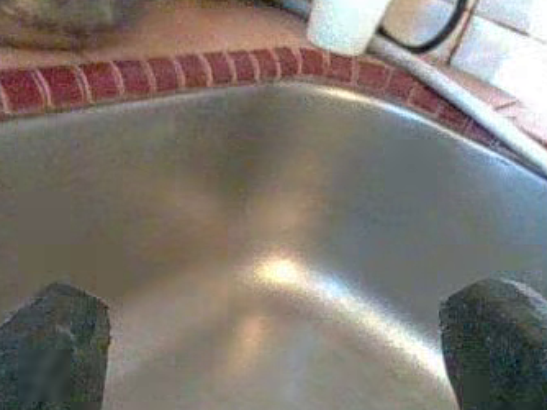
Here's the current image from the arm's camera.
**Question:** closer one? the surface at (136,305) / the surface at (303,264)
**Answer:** the surface at (136,305)

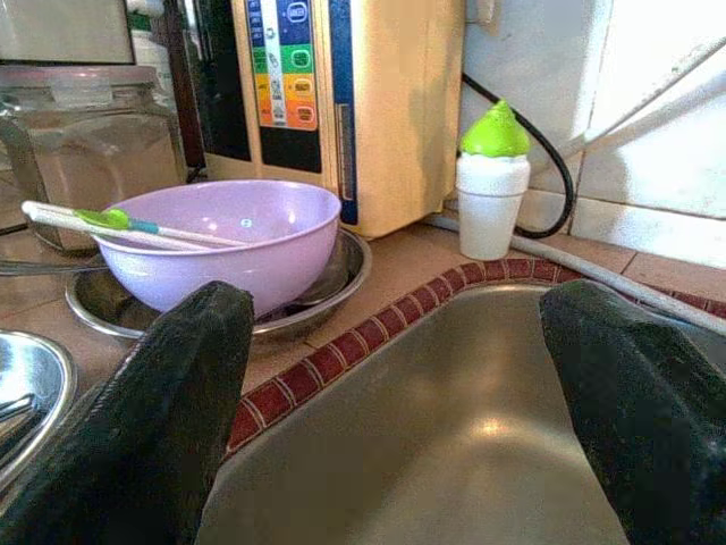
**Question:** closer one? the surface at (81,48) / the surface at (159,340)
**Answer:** the surface at (159,340)

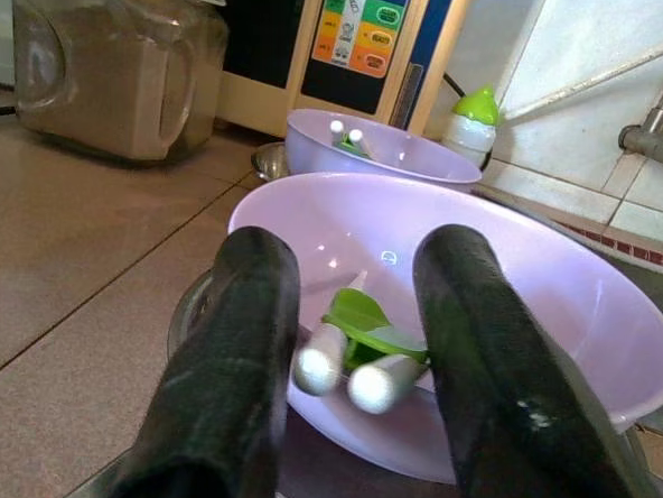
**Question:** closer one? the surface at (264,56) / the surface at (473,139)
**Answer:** the surface at (264,56)

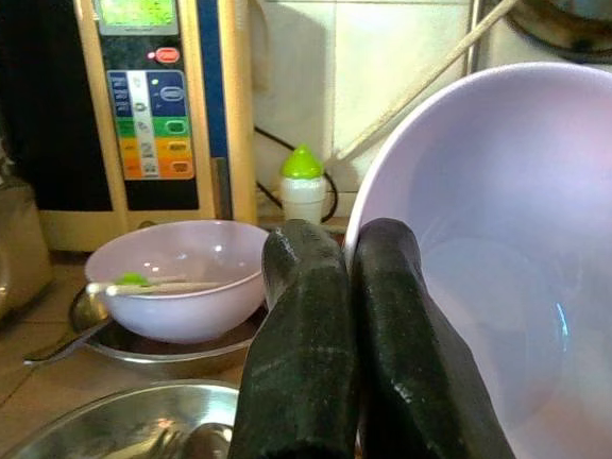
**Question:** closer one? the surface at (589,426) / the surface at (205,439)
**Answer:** the surface at (589,426)

